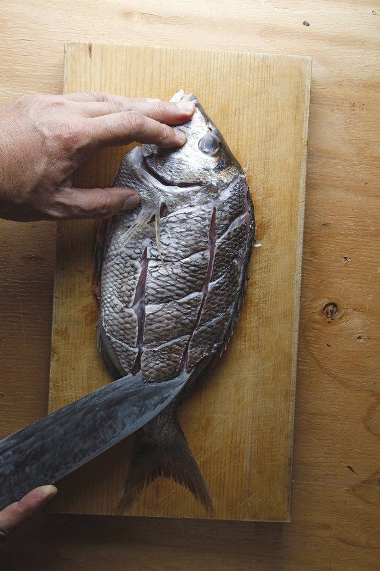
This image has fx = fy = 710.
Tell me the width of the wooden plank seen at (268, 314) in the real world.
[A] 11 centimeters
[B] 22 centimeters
[B] 22 centimeters
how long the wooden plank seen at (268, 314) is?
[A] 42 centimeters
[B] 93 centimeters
[A] 42 centimeters
